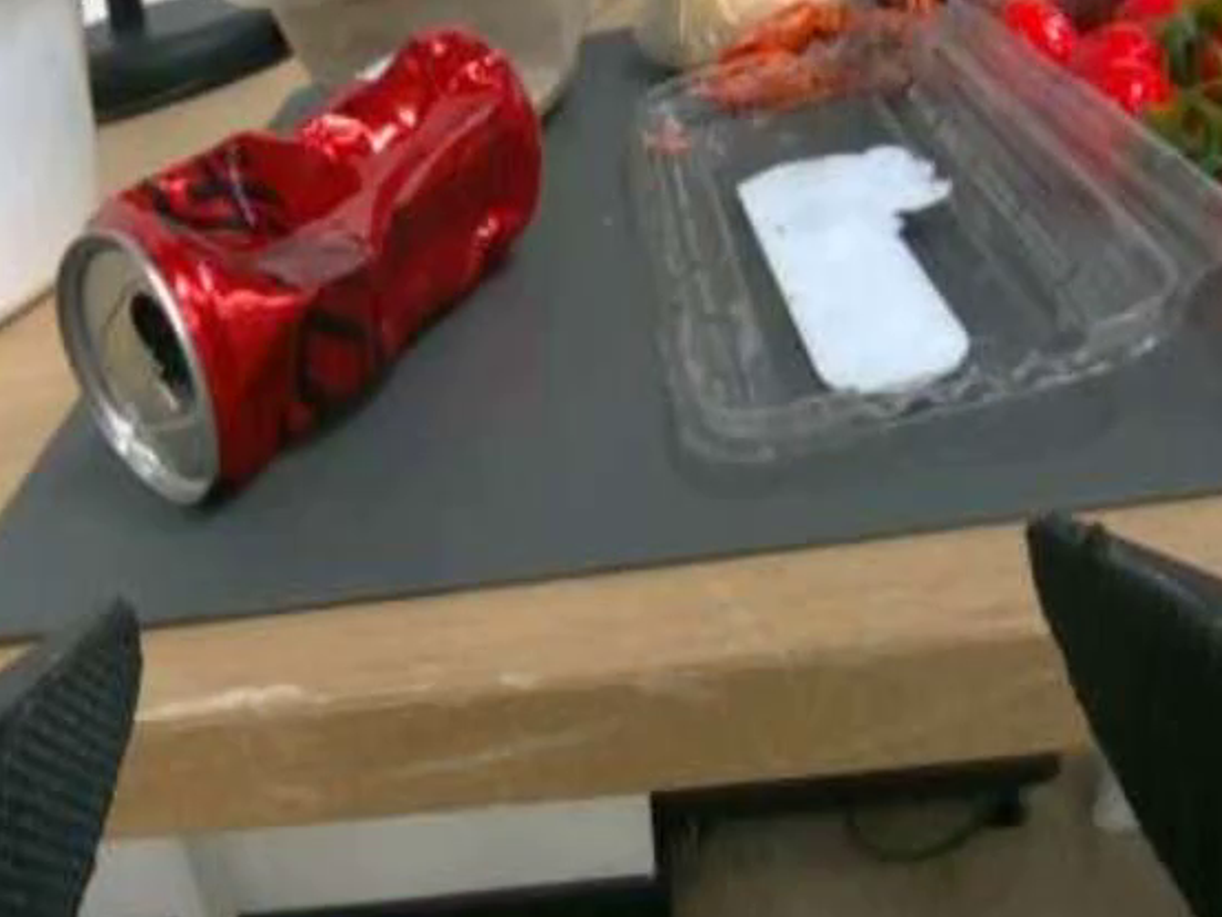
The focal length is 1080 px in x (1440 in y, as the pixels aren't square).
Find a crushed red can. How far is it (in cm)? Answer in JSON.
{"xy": [235, 294], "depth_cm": 24.5}
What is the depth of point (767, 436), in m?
0.229
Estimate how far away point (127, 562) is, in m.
0.258
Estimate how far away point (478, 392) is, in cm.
28.7
